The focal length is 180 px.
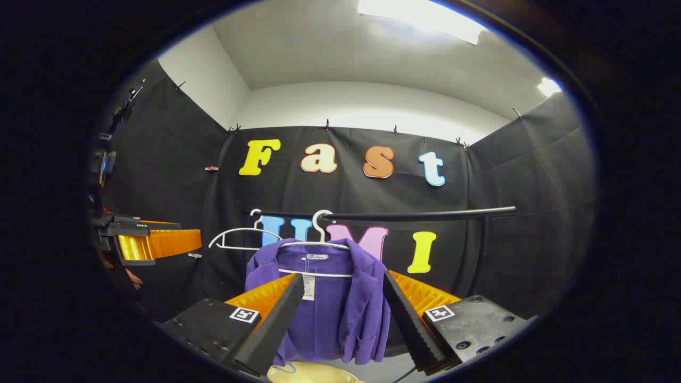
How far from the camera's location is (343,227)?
35.08 inches

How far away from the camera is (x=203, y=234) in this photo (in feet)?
2.729

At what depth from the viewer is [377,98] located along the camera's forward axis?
166.9cm

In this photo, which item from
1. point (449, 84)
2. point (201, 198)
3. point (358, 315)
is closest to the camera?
point (358, 315)

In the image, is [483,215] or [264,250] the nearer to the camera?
[483,215]

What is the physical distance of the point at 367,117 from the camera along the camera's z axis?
1.560 m

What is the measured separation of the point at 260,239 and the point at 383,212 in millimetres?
740

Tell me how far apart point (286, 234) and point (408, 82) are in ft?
8.084

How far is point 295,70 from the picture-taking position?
157.6 cm

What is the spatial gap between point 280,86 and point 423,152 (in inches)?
83.47

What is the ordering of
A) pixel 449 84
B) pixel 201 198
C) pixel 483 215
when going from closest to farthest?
pixel 483 215, pixel 201 198, pixel 449 84

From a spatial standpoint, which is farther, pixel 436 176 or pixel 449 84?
pixel 449 84

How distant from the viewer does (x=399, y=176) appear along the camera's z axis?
1017 mm

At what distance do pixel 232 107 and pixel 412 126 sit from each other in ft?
6.946

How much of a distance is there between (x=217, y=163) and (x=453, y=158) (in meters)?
1.782

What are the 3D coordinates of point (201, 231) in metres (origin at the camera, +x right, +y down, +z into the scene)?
(-0.936, 0.268, 0.818)

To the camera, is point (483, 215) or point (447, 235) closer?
point (483, 215)

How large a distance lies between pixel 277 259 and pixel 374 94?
2.119 meters

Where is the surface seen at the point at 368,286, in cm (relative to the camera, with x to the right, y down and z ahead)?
(6.2, 24.1, 34.4)

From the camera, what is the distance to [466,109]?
5.554ft

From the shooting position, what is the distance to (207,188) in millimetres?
907

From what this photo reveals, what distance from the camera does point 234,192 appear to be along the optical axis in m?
0.959

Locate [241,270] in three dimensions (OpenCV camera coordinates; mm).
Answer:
(-635, 534, 835)
